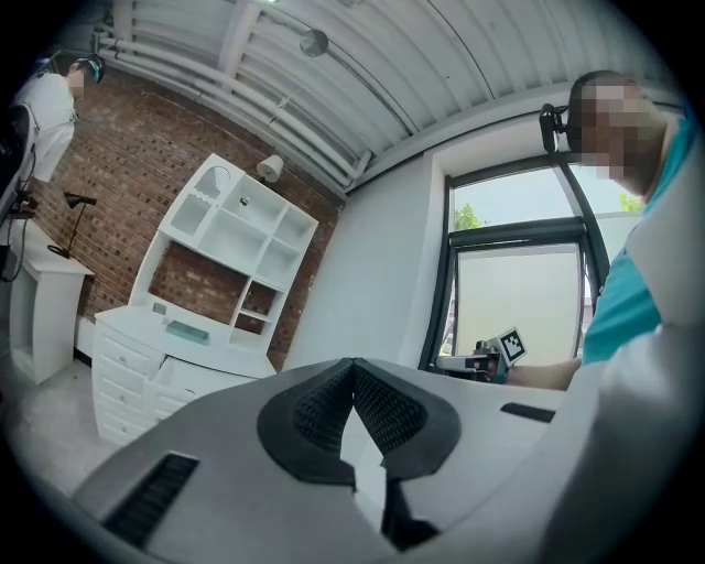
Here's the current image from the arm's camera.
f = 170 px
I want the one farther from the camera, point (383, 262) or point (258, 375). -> point (383, 262)
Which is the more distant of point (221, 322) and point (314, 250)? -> point (314, 250)
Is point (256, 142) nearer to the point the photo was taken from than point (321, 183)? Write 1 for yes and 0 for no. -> 1
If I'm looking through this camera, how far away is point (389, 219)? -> around 1.23 m
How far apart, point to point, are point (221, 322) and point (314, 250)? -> around 1.10 m
